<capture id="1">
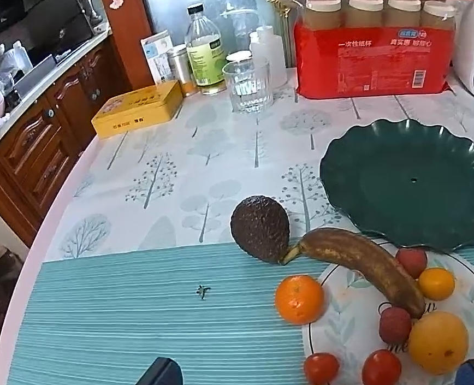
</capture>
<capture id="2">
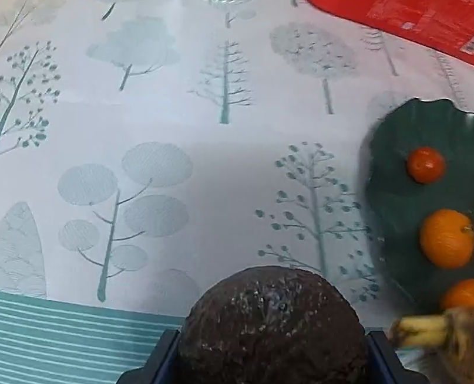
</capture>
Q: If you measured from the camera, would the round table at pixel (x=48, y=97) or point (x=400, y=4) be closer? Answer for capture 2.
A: The round table at pixel (x=48, y=97).
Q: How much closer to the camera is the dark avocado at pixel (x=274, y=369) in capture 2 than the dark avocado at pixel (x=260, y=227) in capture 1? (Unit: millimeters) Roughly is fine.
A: 242 millimeters.
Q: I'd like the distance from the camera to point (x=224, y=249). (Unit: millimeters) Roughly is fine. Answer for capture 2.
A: 206 millimeters.
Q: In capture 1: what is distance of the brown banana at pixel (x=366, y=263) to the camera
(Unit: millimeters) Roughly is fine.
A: 292 millimeters.
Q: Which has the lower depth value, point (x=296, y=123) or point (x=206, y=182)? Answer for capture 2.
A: Point (x=206, y=182).
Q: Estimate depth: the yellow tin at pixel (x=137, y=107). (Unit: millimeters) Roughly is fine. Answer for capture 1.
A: 648 millimeters.
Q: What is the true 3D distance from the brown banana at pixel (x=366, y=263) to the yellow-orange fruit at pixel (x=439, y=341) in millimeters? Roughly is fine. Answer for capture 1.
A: 104 millimeters.
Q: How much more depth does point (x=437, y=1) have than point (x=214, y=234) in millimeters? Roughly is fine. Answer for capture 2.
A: 99 millimeters.
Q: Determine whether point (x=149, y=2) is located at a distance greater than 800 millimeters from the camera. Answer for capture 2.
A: No.
